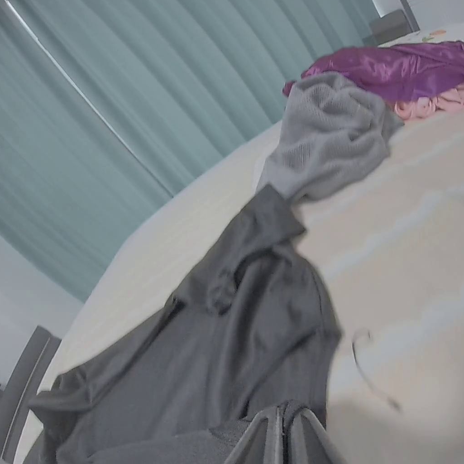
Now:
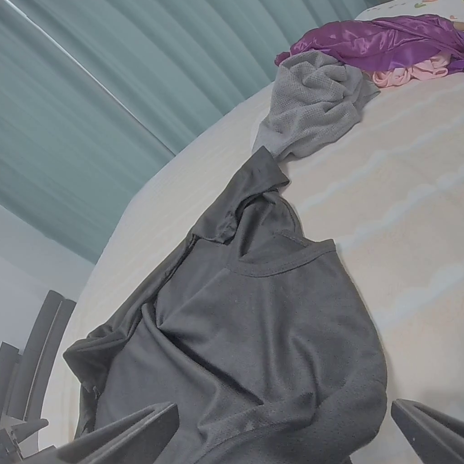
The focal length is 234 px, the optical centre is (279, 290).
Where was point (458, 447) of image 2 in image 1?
on the gripper
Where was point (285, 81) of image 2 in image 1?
[301, 104]
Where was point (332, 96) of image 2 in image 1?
[358, 123]
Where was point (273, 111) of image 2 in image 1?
[283, 142]
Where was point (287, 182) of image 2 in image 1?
[303, 231]
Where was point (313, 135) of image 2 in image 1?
[336, 170]
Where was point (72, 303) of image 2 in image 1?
[57, 343]
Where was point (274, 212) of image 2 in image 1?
[289, 273]
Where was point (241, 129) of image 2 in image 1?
[240, 169]
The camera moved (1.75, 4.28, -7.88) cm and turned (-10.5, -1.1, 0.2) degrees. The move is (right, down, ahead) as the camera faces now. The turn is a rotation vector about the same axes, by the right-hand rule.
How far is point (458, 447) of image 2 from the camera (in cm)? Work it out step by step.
Match in image 1: it moves with the camera, so can't triangulate
Depth ≈ 5.0 cm
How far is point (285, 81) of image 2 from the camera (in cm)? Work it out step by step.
Match in image 1: (301, 104)
Lens distortion: too large to triangulate
Depth ≈ 26.1 cm
